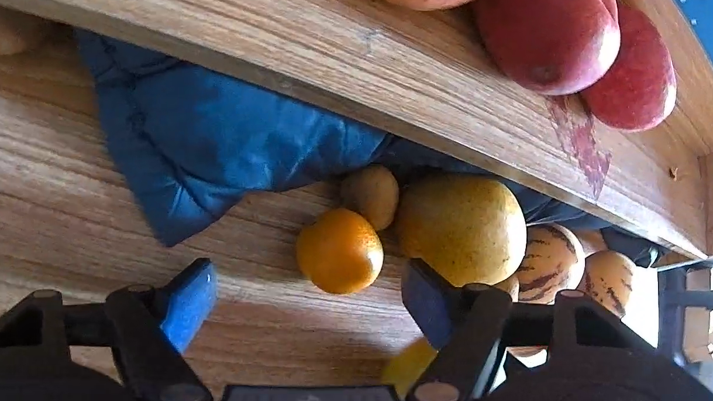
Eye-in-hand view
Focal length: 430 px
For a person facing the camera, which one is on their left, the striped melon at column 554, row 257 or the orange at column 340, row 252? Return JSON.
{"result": "the striped melon"}
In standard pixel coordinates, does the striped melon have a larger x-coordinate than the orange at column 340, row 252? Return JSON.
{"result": "yes"}
